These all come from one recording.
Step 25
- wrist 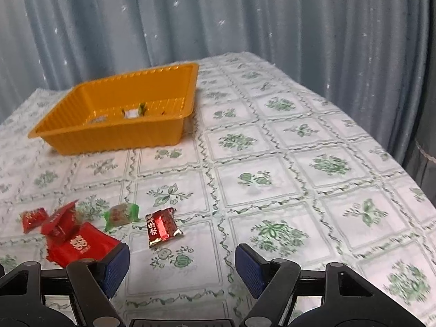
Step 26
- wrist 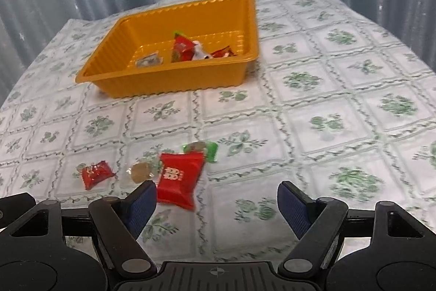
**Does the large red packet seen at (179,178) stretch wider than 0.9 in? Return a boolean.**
True

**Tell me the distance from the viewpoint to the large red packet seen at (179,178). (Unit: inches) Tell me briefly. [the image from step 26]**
About 10.2 in from the camera.

